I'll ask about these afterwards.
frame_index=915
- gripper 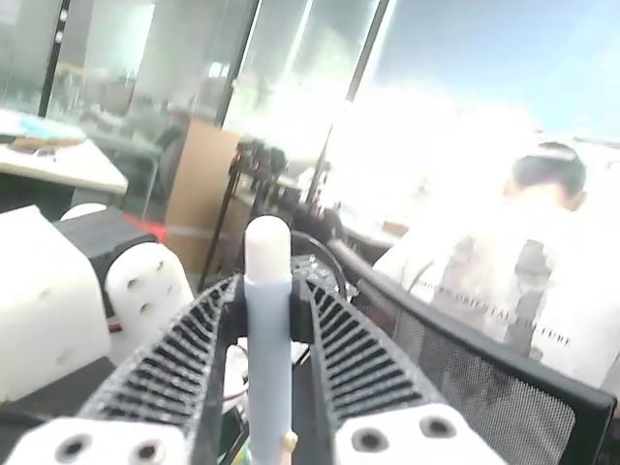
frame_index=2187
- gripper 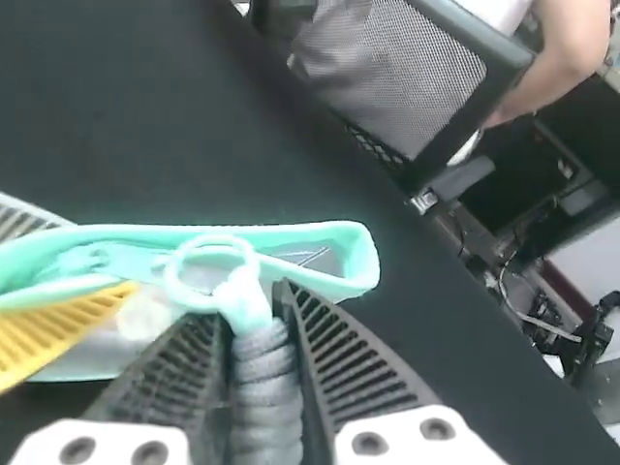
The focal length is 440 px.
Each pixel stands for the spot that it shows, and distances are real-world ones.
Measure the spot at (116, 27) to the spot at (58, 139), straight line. 0.18 m
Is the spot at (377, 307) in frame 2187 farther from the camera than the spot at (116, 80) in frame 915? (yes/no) no
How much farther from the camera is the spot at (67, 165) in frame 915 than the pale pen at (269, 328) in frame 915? 1.57 m
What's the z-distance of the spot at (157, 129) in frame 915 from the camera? 2.91 m
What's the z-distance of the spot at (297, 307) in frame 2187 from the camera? 0.12 m
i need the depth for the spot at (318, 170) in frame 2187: 0.49 m
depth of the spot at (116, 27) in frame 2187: 0.50 m
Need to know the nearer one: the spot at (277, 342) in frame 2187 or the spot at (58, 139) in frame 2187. the spot at (277, 342) in frame 2187
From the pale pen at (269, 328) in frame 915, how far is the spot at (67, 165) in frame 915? 1.83 m
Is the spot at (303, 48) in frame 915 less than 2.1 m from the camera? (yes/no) no
